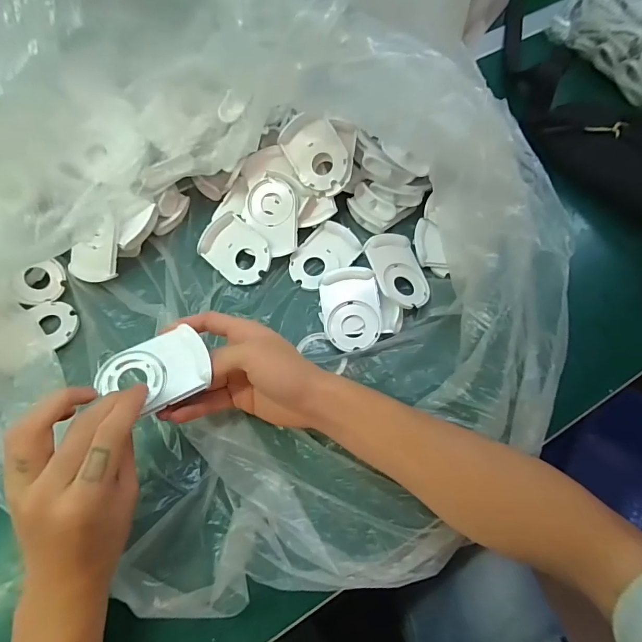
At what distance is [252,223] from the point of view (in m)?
0.44

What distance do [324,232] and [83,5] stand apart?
0.899ft

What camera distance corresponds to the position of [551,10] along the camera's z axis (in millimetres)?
583

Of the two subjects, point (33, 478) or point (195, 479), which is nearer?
point (33, 478)

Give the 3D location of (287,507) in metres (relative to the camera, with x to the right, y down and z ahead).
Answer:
(-0.026, 0.146, 0.313)

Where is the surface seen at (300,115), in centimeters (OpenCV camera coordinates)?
(-2.1, -21.5, 42.0)

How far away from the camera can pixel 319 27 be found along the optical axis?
29.6 centimetres

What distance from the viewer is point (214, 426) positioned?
1.172ft

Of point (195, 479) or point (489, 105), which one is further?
point (195, 479)

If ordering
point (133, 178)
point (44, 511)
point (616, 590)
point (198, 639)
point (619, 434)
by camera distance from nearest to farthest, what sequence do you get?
point (44, 511), point (616, 590), point (198, 639), point (133, 178), point (619, 434)

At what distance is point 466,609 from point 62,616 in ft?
1.33

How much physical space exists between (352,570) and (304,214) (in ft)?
1.11

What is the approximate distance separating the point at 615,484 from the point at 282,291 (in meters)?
1.13

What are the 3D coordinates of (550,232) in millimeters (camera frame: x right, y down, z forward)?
(172, -67, 301)

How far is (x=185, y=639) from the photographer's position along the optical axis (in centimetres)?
29.7

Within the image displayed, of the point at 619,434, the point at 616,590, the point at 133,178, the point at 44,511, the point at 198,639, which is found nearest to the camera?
the point at 44,511

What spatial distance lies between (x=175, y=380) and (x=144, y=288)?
0.536 feet

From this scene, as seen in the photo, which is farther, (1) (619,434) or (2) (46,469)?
(1) (619,434)

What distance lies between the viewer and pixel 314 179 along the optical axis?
433 mm

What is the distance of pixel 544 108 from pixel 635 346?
32.1 cm

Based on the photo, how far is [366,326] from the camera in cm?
39.5

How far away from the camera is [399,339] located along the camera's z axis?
39.4 centimetres

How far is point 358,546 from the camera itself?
0.32 meters
